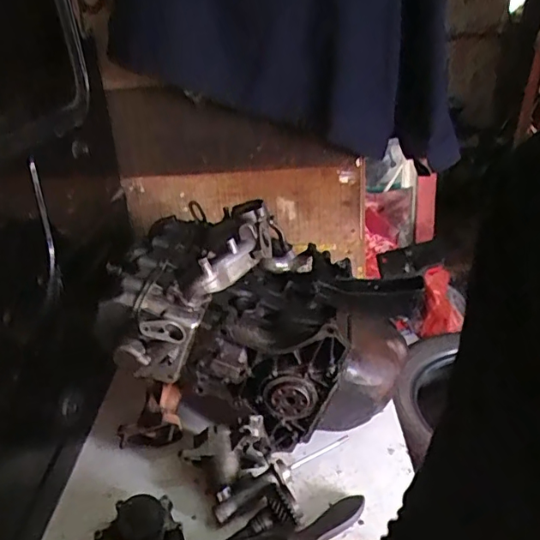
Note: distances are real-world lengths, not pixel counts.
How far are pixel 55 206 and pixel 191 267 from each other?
1.326 feet

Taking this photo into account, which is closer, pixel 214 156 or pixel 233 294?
pixel 233 294

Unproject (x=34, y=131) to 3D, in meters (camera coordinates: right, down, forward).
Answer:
(-0.358, -0.211, 0.809)

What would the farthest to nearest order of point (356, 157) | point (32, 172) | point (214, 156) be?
1. point (214, 156)
2. point (356, 157)
3. point (32, 172)

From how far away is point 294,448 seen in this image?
2.870 feet

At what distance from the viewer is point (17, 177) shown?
2.578 ft

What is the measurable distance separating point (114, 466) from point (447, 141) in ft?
2.862

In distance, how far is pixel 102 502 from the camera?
832 mm

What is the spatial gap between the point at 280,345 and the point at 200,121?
0.552 m

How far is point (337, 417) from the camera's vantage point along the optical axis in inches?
33.27

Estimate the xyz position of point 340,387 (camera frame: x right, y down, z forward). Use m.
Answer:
(0.109, 0.181, 0.823)

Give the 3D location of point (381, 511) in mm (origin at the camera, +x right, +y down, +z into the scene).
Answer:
(166, 358, 788)

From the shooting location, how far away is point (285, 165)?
1097 millimetres

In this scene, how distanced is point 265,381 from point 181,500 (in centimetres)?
22.8

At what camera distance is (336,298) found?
88.9 centimetres

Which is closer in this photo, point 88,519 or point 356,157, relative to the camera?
point 88,519

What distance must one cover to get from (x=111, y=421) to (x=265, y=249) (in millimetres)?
442

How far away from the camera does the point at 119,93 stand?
3.571 ft

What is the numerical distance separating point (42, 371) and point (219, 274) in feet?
1.156

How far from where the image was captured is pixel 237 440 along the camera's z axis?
850 millimetres

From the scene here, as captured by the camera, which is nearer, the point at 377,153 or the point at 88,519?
the point at 88,519

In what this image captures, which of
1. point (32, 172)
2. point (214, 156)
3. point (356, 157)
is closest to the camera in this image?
point (32, 172)

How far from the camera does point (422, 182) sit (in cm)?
237.8
